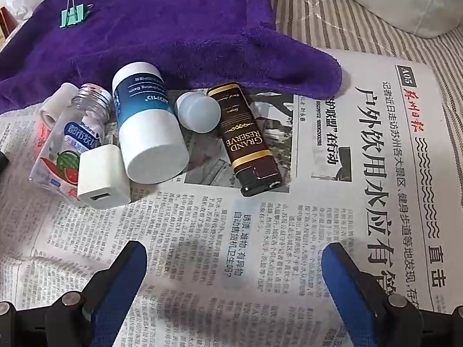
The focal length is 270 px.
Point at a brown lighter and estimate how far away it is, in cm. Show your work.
Position in the image: (248, 141)
Edge pixels: (224, 145), (261, 132)
Size in pixels = √((261 - 224)² + (145 - 132)²) = 39 px
True size ≈ 2.2 cm
Distance = focal length · true size / size in pixels = 270 · 2.2 / 39 = 15.2 cm
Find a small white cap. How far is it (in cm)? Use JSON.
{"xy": [199, 110], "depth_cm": 14.6}
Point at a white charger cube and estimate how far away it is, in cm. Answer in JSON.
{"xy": [102, 177], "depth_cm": 13.1}
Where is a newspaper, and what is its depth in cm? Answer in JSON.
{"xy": [272, 270], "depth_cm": 12.3}
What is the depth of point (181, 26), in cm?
21.4
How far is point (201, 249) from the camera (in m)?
0.13
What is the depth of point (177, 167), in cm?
14.9
